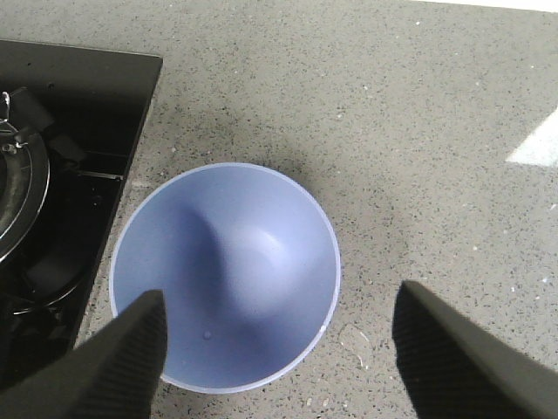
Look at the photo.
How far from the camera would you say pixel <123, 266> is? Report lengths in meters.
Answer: 0.284 m from the camera.
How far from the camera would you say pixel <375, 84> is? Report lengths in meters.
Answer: 0.412 m from the camera.
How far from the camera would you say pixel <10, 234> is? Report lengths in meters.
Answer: 0.354 m from the camera.
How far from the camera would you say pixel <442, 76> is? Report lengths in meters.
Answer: 0.413 m from the camera.
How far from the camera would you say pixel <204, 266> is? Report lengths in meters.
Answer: 0.338 m from the camera.
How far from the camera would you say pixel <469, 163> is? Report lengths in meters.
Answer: 0.377 m from the camera.
